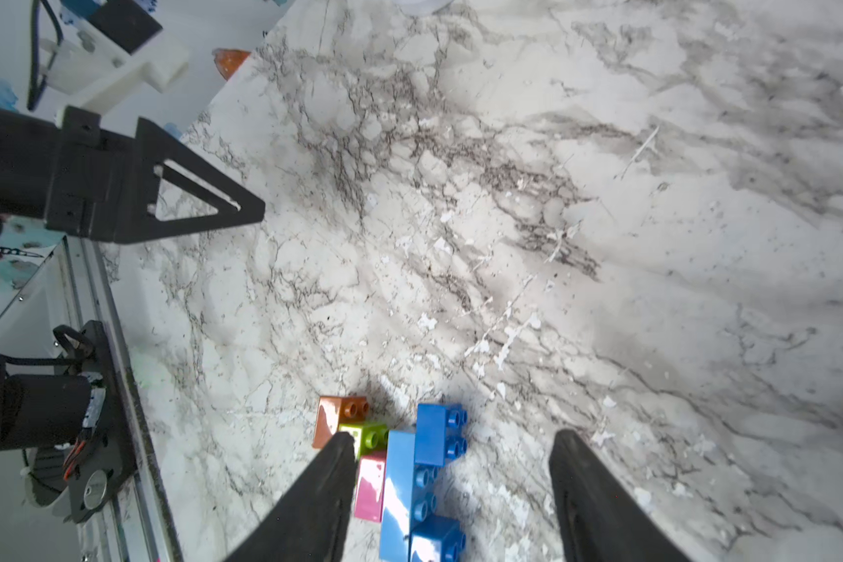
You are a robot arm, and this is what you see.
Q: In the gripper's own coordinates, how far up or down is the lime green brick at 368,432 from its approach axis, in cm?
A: 10.6 down
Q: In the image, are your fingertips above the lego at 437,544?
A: yes
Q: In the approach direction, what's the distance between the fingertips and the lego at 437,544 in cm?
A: 3.8
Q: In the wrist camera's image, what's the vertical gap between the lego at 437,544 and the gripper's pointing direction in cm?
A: 12.5 down
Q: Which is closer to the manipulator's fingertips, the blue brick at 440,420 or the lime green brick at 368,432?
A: blue brick
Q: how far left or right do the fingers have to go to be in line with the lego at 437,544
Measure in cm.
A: 0.5 to the left
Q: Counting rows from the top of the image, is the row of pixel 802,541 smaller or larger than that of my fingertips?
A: larger
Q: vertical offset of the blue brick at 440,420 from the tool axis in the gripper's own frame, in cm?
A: 8.1 down
